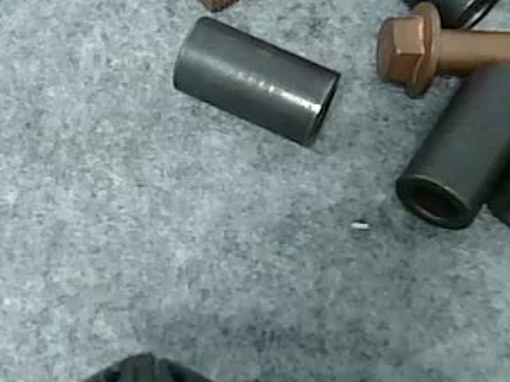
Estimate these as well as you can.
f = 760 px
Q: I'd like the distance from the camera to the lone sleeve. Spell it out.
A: sixteen centimetres
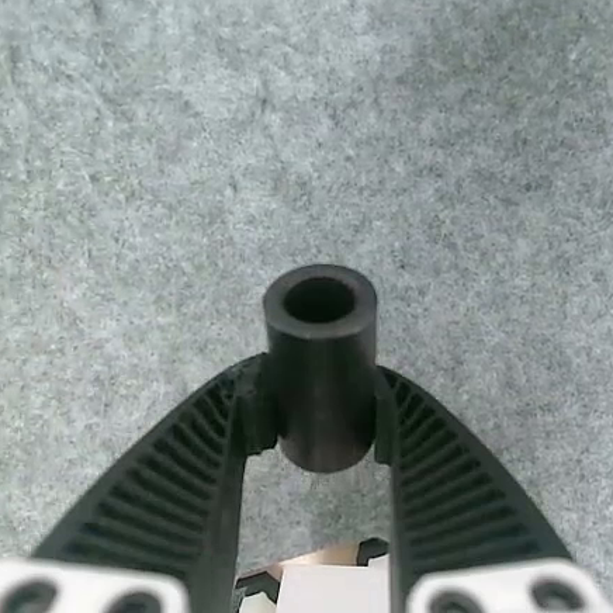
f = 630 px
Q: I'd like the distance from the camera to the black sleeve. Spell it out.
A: eleven centimetres
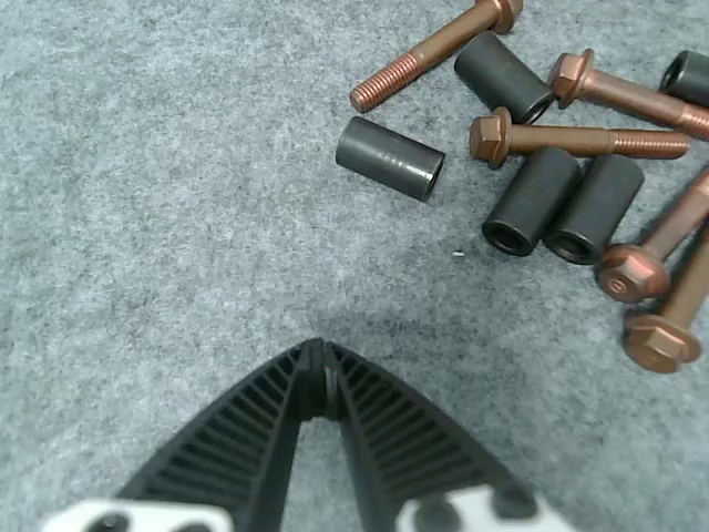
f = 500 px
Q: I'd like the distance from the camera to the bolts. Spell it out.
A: seventeen centimetres
